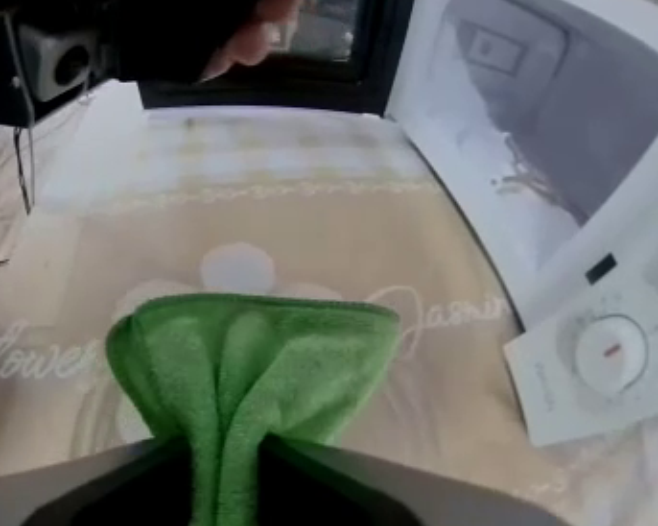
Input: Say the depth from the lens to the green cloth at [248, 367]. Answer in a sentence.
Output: The distance between the lens and the green cloth at [248, 367] is 10.1 cm.
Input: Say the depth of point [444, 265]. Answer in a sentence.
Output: The distance between the lens and point [444, 265] is 28.3 cm.
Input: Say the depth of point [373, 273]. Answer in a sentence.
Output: The distance between the lens and point [373, 273] is 25.6 cm.
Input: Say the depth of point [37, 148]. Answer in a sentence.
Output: The distance between the lens and point [37, 148] is 142.4 cm.
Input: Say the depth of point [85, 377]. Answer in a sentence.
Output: The distance between the lens and point [85, 377] is 13.9 cm.
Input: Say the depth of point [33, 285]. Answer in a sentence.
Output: The distance between the lens and point [33, 285] is 16.4 cm.
